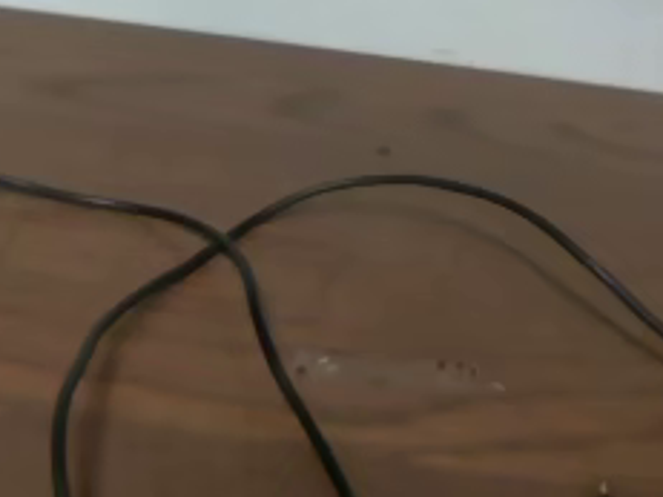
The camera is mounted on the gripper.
How far does the spot at pixel (546, 452) lie from the point of view of this shot (centimetres)?
34.4
So how far away from us is the spot at pixel (248, 228) in this picture (centimetres)?
42.8
Depth reading at the spot at pixel (437, 452) (centimetres)?
33.5
